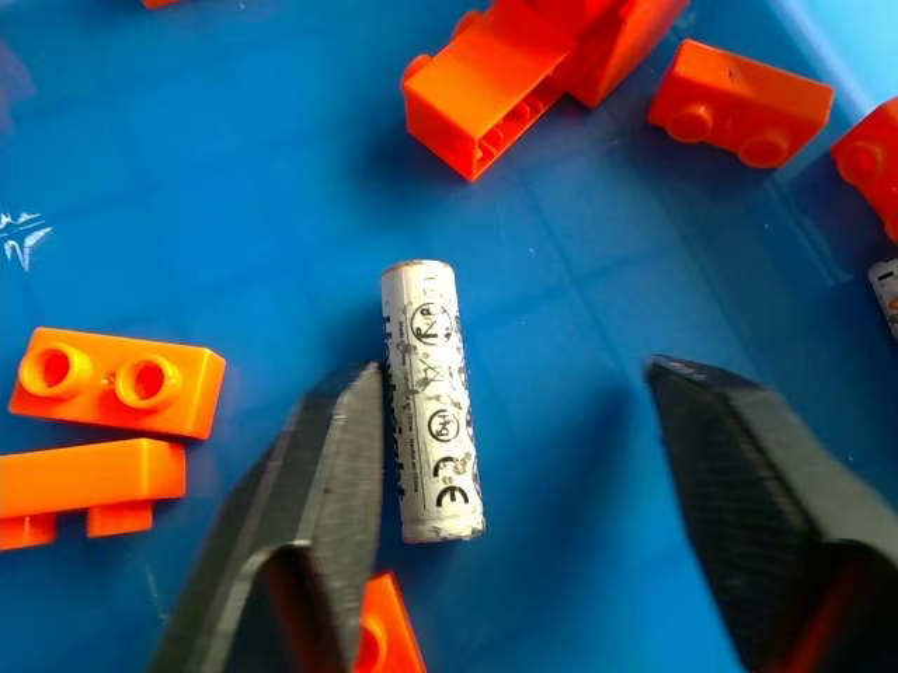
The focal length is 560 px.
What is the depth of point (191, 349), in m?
0.10
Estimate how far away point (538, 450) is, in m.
0.11
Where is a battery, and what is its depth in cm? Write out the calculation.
Location: (431, 400)
Endpoints: (419, 259), (444, 540)
Size in pixels = sqrt((444 - 419)^2 + (540 - 259)^2) = 282 px
Real size ≈ 4.9 cm
Depth = focal length * real size / size in pixels = 560 * 4.9 / 282 = 9.7 cm
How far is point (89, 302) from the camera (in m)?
0.11
